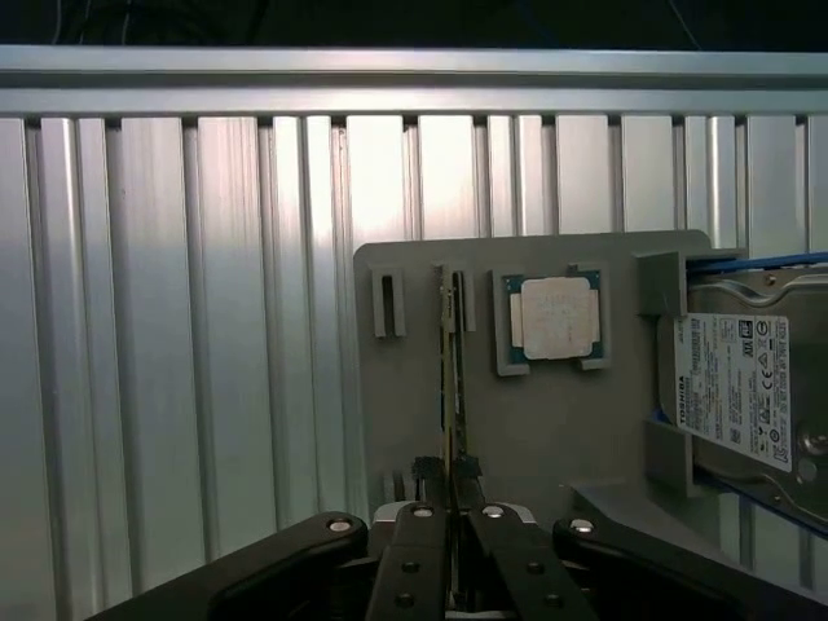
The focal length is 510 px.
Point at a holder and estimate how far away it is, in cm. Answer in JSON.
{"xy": [544, 440], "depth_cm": 28.6}
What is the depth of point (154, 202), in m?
0.272
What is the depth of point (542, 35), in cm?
115.5
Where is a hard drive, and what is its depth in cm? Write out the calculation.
Position in the image: (738, 388)
Edges: (742, 272), (742, 493)
Size in pixels = 493 - 272 = 221 px
Real size ~ 10.0 cm
Distance from the camera = focal length * real size / size in pixels = 510 * 10.0 / 221 = 23.1 cm
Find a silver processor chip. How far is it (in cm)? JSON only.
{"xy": [556, 317], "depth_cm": 27.2}
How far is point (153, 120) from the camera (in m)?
0.271
